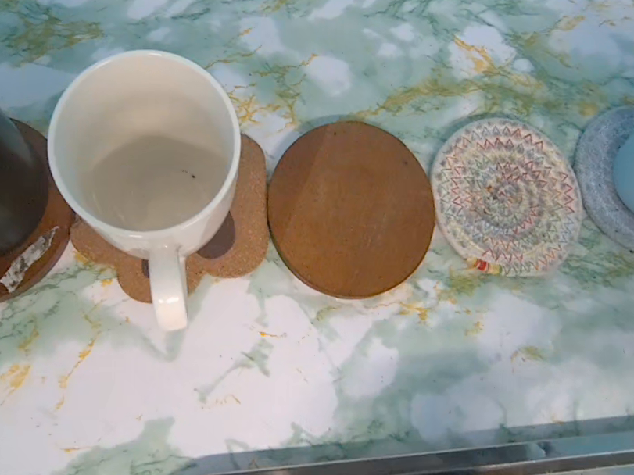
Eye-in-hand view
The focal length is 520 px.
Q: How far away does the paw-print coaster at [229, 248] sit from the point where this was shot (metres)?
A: Around 0.327 m
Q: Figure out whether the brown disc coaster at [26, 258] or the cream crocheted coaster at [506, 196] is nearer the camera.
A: The brown disc coaster
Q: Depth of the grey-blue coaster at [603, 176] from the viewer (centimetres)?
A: Around 38.5 cm
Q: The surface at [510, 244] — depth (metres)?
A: Around 0.360 m
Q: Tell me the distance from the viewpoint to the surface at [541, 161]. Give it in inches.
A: Around 14.9 in
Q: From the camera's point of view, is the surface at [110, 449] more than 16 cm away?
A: Yes
